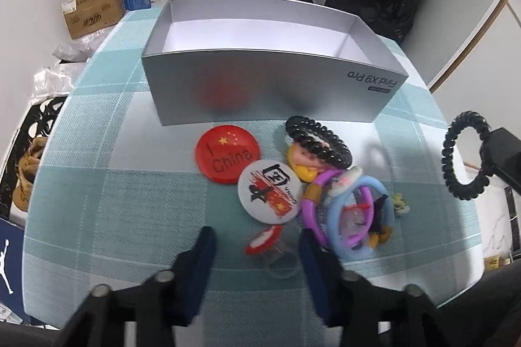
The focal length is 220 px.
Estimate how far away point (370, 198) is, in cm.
12.7
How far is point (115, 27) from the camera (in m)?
0.196
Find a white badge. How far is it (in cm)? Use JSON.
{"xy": [269, 194], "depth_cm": 13.0}
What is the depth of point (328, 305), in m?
0.066
